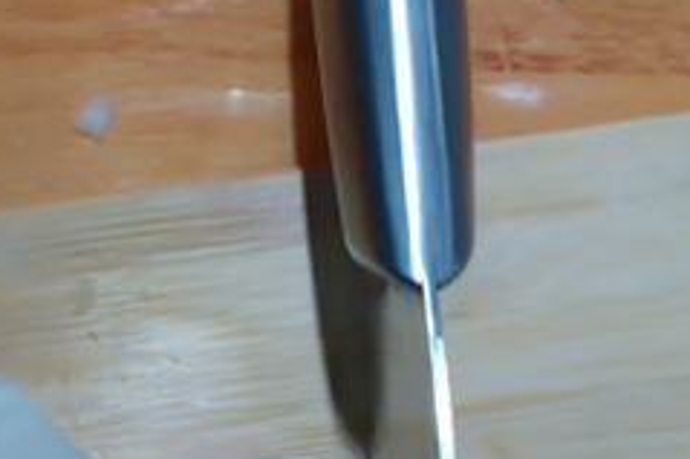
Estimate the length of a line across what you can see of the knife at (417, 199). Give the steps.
Real size ≈ 1.8 cm
Opposite edges: (342, 204), (471, 196)
Apparent size = √((471 − 342)² + (204 − 196)²) = 129 px
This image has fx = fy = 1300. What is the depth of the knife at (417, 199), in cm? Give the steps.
Depth = focal length × real size / apparent size = 1300 × 1.8 / 129 = 18.1 cm
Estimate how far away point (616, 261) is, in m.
0.260
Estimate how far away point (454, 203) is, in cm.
17.8
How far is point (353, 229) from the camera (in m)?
0.184
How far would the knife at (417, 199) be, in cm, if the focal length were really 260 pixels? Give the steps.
Depth = focal length × real size / apparent size = 260 × 1.8 / 129 = 3.6 cm
